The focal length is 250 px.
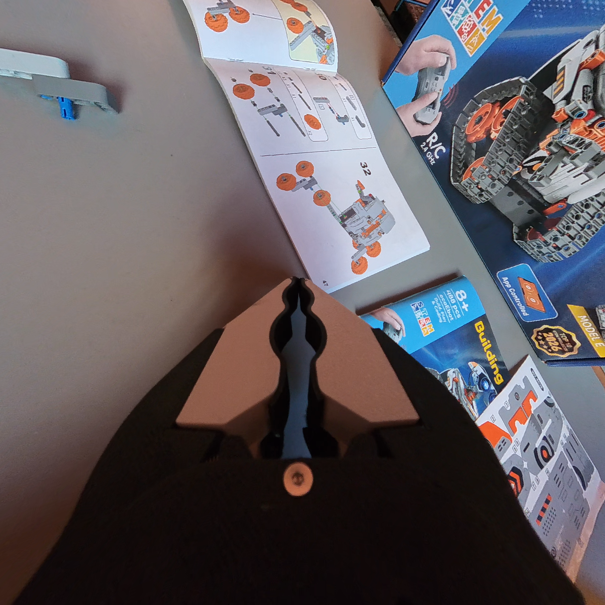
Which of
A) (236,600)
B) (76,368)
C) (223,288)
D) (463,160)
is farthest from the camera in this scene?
(463,160)

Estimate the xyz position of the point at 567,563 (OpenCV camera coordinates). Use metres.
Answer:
(0.189, 0.186, 0.181)

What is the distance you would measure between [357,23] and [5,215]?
1.205 ft

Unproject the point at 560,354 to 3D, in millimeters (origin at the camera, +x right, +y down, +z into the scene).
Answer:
(226, 45, 222)

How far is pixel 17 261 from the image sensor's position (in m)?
0.11

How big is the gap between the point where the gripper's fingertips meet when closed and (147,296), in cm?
8.0

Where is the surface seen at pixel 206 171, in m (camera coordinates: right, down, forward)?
(-0.059, -0.080, 0.155)

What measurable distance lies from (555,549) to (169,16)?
1.513 feet

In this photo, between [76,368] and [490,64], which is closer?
[76,368]

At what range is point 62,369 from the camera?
0.10 metres

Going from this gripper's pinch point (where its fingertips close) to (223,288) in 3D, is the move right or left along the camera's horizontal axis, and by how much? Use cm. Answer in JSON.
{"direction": "left", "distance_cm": 4.2}

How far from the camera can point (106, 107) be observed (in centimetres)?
13.3

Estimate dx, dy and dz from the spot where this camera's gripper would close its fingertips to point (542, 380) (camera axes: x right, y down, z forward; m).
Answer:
(0.221, 0.085, 0.079)

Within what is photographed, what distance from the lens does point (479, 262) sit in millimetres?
244

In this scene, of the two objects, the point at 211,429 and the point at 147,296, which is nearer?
the point at 211,429

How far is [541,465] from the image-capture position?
0.644ft

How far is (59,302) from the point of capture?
10.9cm

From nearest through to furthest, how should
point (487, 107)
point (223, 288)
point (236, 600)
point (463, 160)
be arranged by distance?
point (236, 600) < point (223, 288) < point (487, 107) < point (463, 160)

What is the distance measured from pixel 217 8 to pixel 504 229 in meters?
0.28

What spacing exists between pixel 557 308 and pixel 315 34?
30.6 cm

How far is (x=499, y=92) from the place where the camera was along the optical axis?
0.19 m

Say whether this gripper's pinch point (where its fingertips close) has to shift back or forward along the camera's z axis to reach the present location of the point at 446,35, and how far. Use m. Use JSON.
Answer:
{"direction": "forward", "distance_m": 0.050}

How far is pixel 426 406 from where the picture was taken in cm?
6.8

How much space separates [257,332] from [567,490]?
0.28 meters

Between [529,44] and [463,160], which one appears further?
[463,160]

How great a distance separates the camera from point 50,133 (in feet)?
0.41

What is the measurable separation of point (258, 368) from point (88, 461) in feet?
0.28
